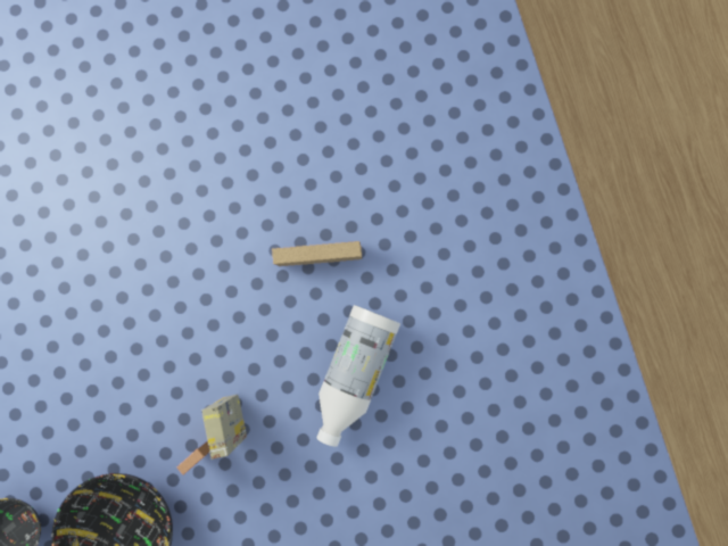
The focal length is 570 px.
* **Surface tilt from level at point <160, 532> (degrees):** 41
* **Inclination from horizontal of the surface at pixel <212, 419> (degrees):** 0
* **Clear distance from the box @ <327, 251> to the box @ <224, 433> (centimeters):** 19.0
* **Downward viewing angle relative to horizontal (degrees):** 86
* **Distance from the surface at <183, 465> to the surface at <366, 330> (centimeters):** 28.8
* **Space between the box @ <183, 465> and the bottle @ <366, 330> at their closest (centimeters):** 13.9
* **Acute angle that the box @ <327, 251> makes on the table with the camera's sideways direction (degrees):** 5
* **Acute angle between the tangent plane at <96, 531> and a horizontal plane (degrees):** 37
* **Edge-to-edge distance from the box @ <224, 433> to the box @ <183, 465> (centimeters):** 1.5
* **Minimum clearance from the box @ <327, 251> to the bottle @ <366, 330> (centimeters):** 6.5
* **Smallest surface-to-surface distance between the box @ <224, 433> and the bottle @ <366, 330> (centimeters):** 10.3
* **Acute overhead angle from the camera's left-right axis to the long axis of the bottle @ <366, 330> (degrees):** 68
